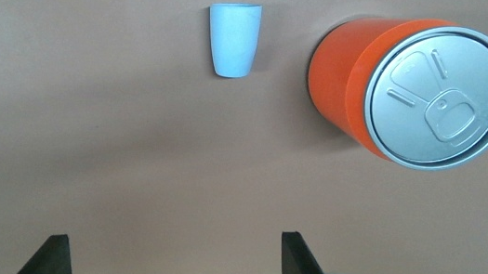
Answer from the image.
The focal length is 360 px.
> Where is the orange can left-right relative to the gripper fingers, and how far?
Maybe 240 millimetres right.
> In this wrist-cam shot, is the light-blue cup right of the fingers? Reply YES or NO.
YES.
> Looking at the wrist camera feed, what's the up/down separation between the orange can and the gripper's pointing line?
57 millimetres up in the tool frame.
